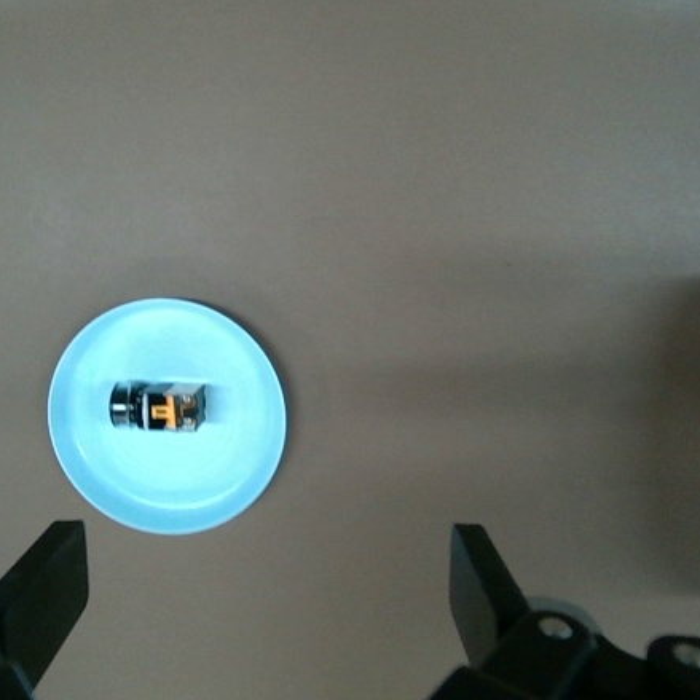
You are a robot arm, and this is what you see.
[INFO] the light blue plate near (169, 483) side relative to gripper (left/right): left
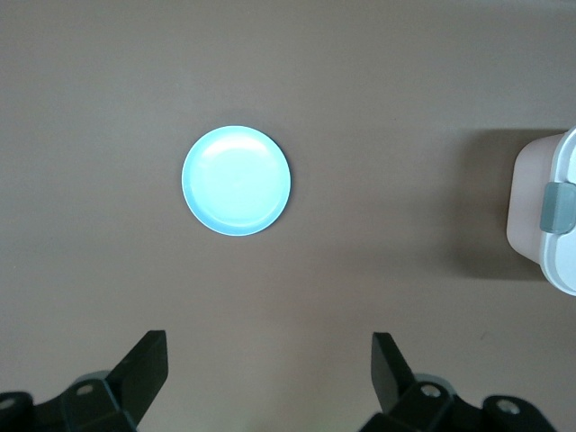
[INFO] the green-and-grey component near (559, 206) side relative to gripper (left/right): right
